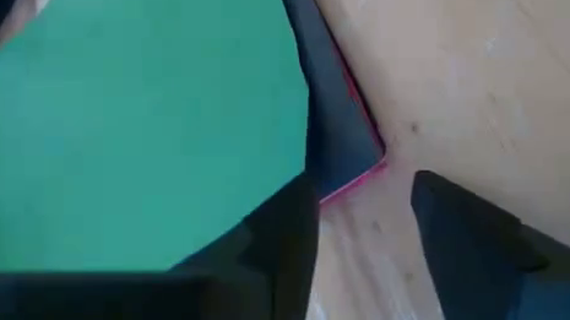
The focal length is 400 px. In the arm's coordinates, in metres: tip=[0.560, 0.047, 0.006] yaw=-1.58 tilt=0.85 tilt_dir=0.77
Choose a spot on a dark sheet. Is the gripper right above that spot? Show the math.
Dark sheet: pixel (337, 134)
Spot straight below the gripper: (396, 191)
Error right in the image ≈ -0.019 m
Error up in the image ≈ 0.019 m
Image right, in the arm's axes = (cos(yaw), sin(yaw)) = (cos(-1.58), sin(-1.58)) = (-0.009, -1.000)
Image up, in the arm's axes = (-sin(yaw), cos(yaw)) = (1.000, -0.009)
Move = error right * image right + error up * image up = -0.019 * (-0.009, -1.000) + 0.019 * (1.000, -0.009) = (0.019, 0.019) m
New position = tip + move = (0.560, 0.047) + (0.019, 0.019) = (0.579, 0.066) m
Distance to move = sqrt(0.019^2 + 0.019^2) = 0.027 m
Lined up (within 0.02 m)? 0.027 >= 0.02, so no
